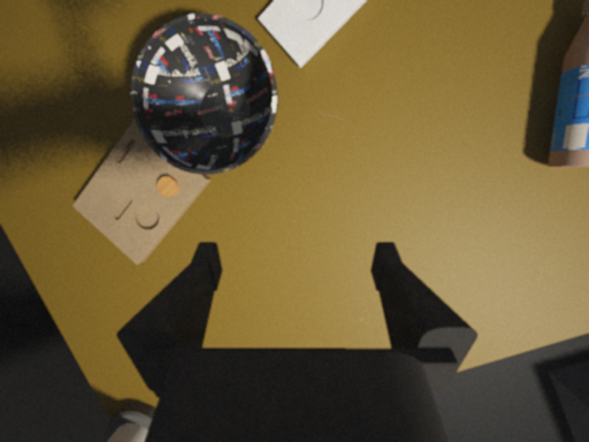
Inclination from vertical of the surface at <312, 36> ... 90°
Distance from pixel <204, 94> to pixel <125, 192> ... 150mm
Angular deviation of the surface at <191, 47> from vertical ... 30°
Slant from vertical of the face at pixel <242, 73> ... 47°
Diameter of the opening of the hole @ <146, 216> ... 33mm
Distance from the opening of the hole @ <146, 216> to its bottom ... 6mm
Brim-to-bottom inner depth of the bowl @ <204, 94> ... 62mm
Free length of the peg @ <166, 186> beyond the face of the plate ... 7mm
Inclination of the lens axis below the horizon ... 78°
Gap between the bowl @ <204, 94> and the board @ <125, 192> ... 19mm
